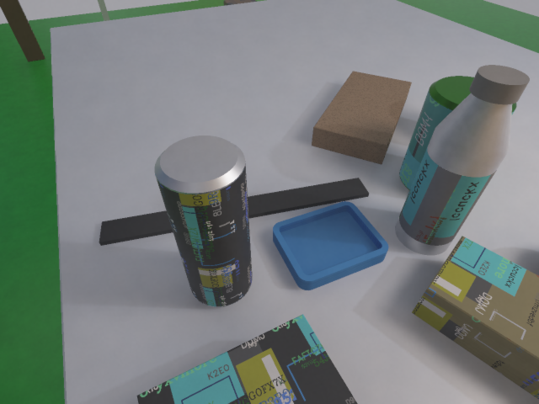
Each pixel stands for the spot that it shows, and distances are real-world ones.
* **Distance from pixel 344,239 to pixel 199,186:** 18 centimeters
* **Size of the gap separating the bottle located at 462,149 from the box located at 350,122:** 8 centimeters
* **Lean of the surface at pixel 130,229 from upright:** 90°
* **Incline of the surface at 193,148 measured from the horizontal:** 0°
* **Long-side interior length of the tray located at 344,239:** 8 centimeters
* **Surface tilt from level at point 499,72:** 0°
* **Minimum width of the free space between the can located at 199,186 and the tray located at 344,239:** 3 centimeters
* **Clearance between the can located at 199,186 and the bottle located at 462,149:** 15 centimeters
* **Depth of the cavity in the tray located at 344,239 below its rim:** 1 centimeter
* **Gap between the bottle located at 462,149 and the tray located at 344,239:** 2 centimeters
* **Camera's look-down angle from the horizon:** 45°
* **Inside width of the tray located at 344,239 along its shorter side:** 6 centimeters
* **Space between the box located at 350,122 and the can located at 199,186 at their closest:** 20 centimeters
